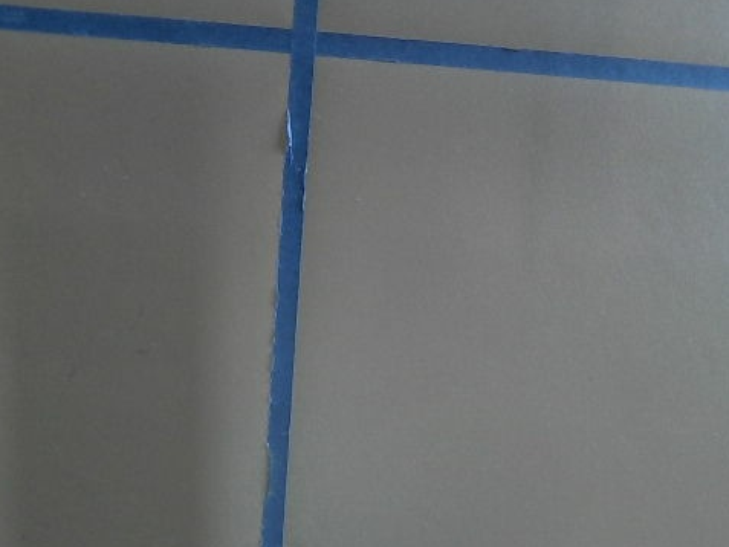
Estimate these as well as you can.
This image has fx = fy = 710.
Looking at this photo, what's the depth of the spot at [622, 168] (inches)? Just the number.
11.7
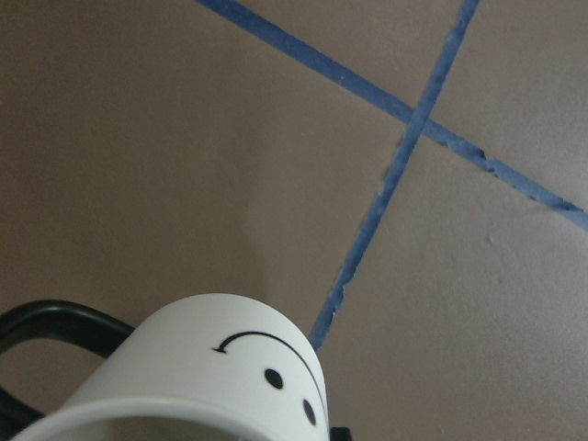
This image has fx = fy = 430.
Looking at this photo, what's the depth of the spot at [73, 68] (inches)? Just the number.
7.5
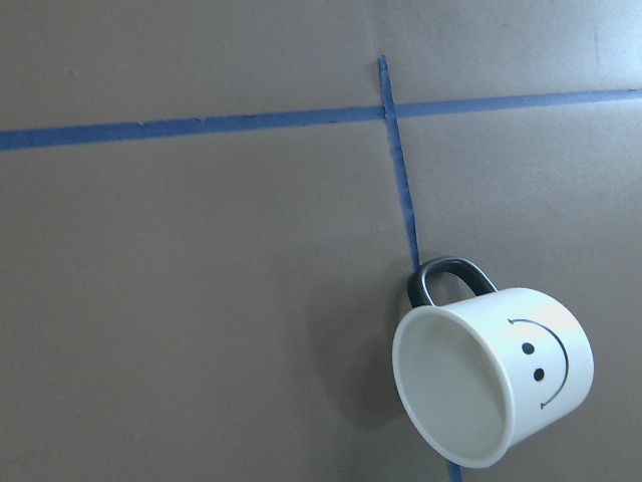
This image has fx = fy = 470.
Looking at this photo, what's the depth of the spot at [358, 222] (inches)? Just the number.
12.3
